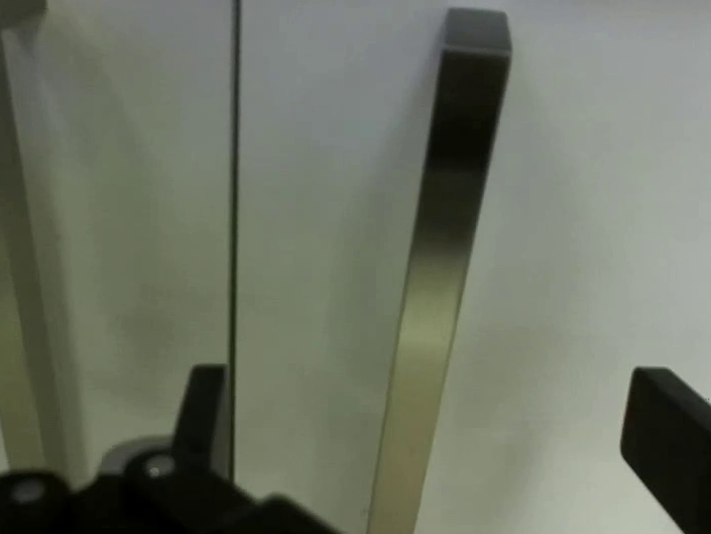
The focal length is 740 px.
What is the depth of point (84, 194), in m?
0.197
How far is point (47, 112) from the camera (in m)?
0.185
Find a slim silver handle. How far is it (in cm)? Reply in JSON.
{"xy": [478, 40], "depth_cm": 13.6}
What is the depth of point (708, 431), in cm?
12.9
